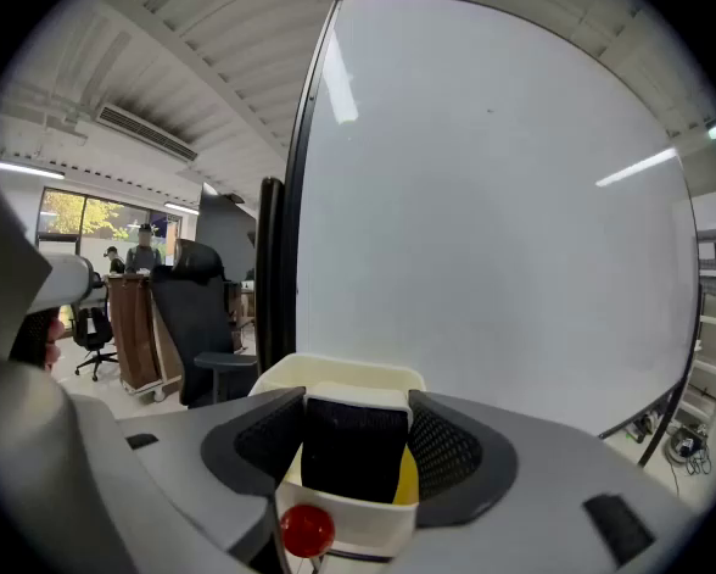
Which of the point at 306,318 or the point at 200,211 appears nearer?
the point at 306,318

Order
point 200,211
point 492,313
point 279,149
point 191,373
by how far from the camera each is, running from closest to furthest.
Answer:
point 492,313
point 191,373
point 200,211
point 279,149

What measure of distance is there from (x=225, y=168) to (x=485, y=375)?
2983mm

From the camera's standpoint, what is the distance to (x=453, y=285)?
149 millimetres

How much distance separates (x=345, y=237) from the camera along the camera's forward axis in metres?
0.16

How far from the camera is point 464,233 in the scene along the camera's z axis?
0.475 feet

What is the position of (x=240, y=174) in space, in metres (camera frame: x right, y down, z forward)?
(-1.600, -1.550, 2.048)

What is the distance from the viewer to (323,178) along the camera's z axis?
159mm

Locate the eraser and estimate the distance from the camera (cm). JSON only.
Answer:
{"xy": [354, 455], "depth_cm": 7.8}

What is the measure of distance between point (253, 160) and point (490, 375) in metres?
2.70

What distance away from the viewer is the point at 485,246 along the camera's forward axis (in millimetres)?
142

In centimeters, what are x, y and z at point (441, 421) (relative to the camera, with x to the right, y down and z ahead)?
(3.7, 5.8, 6.5)

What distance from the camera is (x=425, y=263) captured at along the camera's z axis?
0.15 metres

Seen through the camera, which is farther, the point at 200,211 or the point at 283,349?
the point at 200,211

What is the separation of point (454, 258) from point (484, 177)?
3.34 inches

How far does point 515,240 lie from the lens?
0.14 metres

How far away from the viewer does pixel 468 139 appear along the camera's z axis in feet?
0.45

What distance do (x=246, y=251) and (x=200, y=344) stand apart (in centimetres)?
102.1
